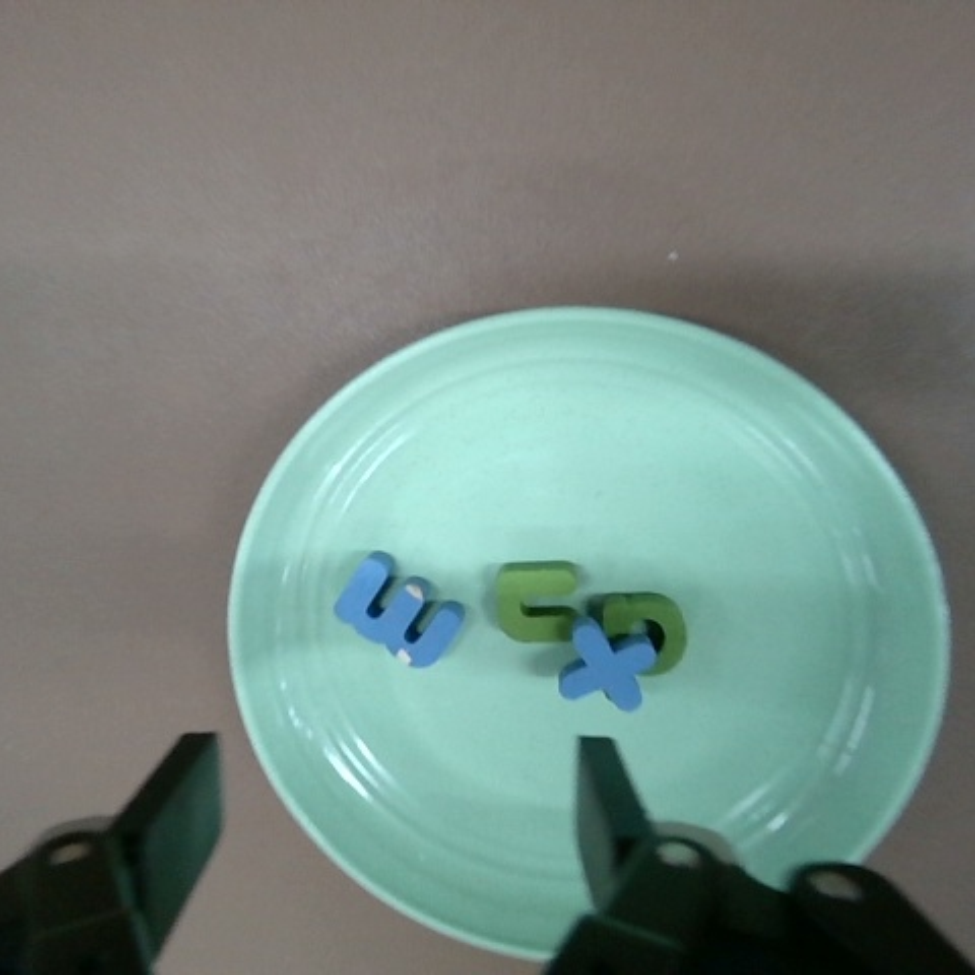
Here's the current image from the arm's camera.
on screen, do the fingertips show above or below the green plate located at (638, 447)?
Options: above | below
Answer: below
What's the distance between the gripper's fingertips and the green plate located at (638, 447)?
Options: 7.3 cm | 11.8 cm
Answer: 11.8 cm
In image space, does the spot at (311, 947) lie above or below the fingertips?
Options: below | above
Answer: below
